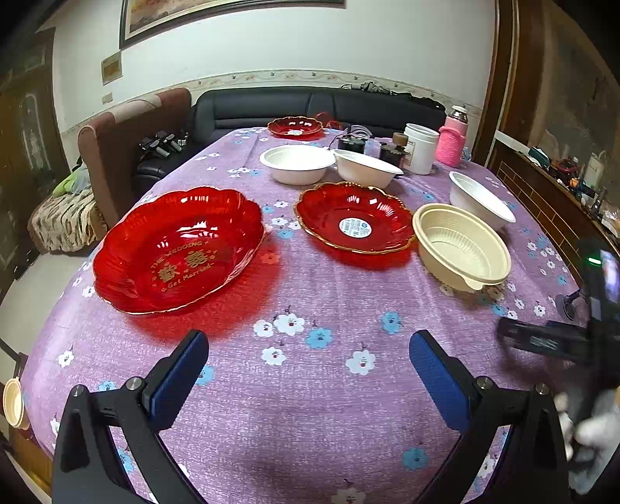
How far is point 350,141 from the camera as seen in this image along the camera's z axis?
45.3 cm

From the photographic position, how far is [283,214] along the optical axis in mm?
332

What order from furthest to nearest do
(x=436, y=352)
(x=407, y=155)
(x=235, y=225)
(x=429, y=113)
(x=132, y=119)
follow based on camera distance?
(x=429, y=113) > (x=132, y=119) > (x=407, y=155) > (x=235, y=225) > (x=436, y=352)

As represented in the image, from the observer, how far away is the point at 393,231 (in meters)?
0.304

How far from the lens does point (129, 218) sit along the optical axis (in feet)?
0.750

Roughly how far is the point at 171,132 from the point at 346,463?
1.806m

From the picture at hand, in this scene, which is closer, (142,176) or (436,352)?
(436,352)

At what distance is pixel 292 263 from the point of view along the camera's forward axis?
0.867 feet

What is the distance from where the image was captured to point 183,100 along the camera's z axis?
4.218ft

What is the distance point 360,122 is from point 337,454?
62.48 inches

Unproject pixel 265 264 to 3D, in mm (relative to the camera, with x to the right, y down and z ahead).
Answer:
(-49, 3, 259)

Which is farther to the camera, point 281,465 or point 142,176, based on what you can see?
point 142,176

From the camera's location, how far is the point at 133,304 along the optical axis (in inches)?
7.07

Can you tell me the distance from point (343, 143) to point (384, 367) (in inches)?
17.05

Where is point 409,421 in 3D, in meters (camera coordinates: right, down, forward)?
(0.079, 0.126, 0.145)

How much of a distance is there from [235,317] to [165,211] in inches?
6.75

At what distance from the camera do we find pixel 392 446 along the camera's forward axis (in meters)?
0.131
